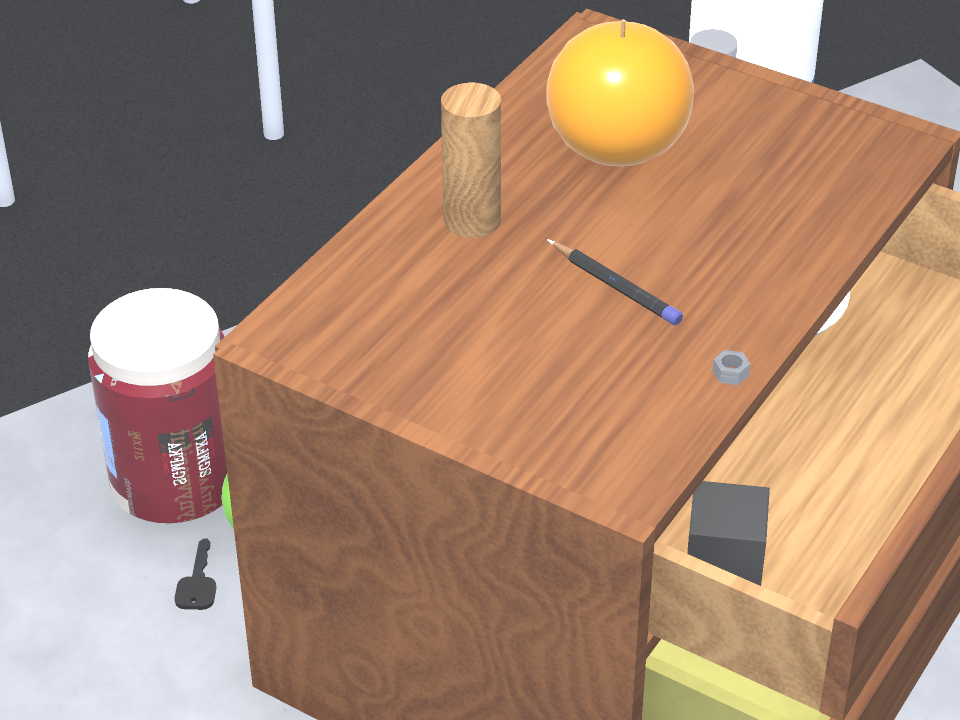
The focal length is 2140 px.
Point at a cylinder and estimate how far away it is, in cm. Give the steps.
Location: (471, 159)
Opposite edges: (471, 83), (471, 237)
Size in pixels = 237 − 83 = 154 px
Real size ≈ 8.6 cm
Depth = focal length × real size ÷ size in pixels = 2140 × 8.6 ÷ 154 = 119.5 cm
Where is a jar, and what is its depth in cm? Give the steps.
Location: (159, 404)
Opposite edges: (154, 288), (159, 522)
Size in pixels = √((159 − 154)² + (522 − 288)²) = 234 px
Real size ≈ 15.0 cm
Depth = focal length × real size ÷ size in pixels = 2140 × 15.0 ÷ 234 = 137.2 cm
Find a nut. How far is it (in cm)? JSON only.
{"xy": [734, 362], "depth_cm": 108.2}
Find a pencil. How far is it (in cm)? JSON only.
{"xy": [620, 284], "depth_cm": 112.4}
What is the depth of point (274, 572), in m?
1.183
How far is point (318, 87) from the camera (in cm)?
304.8
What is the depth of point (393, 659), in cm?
116.8
